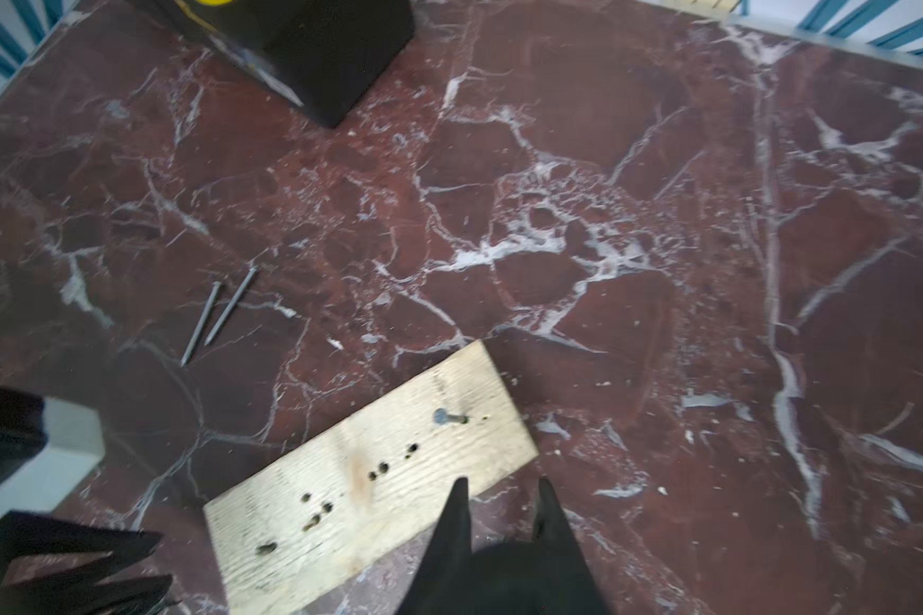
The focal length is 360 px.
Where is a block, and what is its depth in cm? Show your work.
Position in the image: (375, 486)
Edge pixels: (221, 576), (511, 399)
Size in the image = √((511 - 221)² + (576 - 399)²) = 340 px
True size ≈ 20.3 cm
Distance from the camera = focal length × true size / size in the image = 360 × 20.3 / 340 = 21.5 cm
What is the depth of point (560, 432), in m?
0.263
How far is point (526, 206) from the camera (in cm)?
31.2
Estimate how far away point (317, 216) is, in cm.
32.1
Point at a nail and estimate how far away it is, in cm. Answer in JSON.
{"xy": [446, 418], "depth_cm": 23.1}
